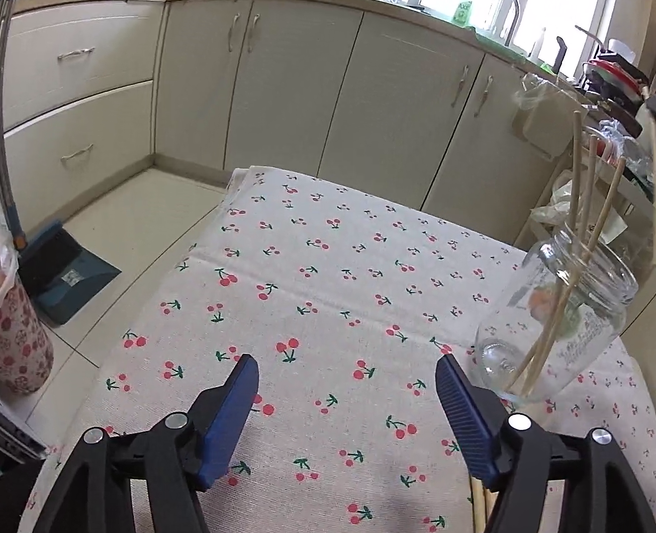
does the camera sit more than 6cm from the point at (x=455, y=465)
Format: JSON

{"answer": true}

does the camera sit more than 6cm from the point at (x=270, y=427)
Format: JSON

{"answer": true}

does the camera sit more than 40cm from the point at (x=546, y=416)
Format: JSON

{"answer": false}

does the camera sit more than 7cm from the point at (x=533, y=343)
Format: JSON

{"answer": true}

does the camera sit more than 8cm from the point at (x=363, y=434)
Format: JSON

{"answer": true}

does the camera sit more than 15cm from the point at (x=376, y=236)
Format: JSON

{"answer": true}

